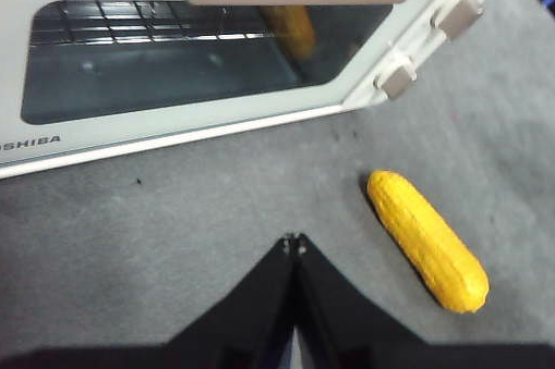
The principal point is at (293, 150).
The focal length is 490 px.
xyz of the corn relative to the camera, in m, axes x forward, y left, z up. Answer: (0.402, -0.108, -0.073)
